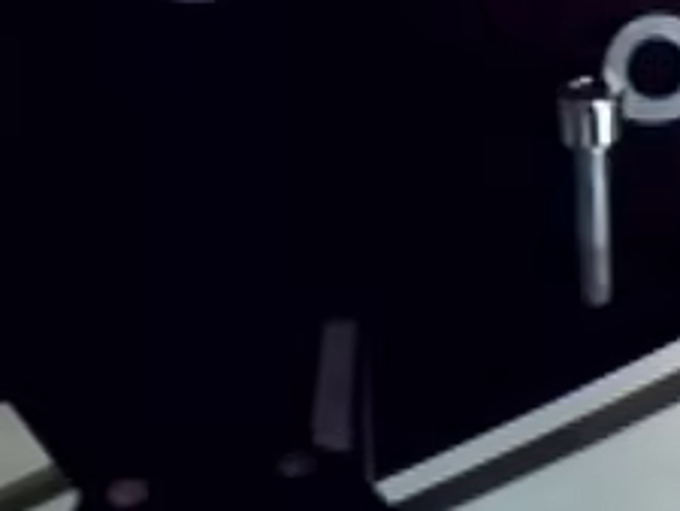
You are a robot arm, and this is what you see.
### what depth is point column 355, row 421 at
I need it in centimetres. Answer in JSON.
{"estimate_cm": 14.3}

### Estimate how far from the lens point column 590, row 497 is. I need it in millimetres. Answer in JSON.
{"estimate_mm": 284}

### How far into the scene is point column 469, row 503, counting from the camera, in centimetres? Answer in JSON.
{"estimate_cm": 28.5}

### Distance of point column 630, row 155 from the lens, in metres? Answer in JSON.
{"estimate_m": 0.238}

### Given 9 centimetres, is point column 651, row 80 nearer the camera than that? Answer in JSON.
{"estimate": false}

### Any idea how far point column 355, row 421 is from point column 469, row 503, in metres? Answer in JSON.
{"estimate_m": 0.151}

